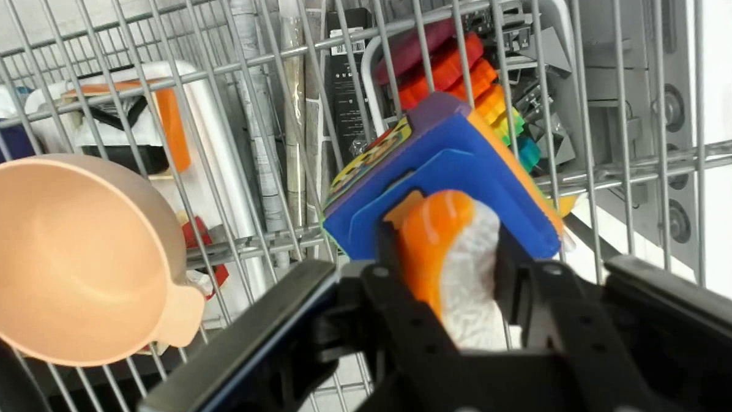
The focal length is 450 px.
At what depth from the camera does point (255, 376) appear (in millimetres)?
87

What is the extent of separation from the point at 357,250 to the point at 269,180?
0.661 meters

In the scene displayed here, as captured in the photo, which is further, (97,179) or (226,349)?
(97,179)

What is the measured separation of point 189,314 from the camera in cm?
23.7

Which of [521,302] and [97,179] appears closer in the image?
[521,302]

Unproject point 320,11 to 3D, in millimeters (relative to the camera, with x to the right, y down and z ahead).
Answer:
(-75, -321, 743)

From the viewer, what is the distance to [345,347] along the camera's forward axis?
4.78 inches

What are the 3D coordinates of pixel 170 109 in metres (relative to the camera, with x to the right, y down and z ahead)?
(-0.274, -0.135, 0.629)

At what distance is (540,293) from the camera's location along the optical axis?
0.374 ft

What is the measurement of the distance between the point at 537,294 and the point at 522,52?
65.3 cm

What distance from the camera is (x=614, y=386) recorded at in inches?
3.01

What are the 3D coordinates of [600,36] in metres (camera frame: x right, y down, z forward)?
(0.364, -0.263, 0.698)

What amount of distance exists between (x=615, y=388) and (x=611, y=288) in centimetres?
5.0

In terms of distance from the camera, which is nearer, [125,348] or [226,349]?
[226,349]

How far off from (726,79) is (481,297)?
1.655 feet

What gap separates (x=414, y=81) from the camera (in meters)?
0.603

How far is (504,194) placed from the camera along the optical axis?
0.180 metres

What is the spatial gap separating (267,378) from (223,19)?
0.865m

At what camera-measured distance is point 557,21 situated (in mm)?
663

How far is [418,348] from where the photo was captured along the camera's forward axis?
88 millimetres

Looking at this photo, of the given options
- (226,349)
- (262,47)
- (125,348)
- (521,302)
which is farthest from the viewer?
(262,47)

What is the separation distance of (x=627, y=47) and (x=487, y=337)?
63.8 cm

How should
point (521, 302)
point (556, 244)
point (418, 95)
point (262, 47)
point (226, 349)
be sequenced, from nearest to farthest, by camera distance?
point (226, 349) < point (521, 302) < point (556, 244) < point (418, 95) < point (262, 47)
